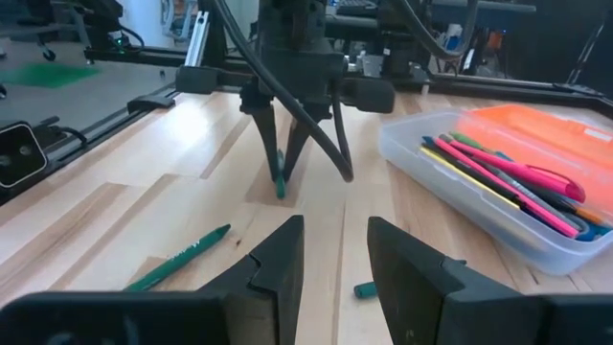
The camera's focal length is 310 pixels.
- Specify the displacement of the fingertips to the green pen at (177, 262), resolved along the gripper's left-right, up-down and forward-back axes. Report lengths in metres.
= 0.097 to the left; 0.072 down; 0.078 forward
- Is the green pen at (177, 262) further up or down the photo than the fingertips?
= down
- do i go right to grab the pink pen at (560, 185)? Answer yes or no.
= yes
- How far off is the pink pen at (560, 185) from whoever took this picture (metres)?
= 0.266
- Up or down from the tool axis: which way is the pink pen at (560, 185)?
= down
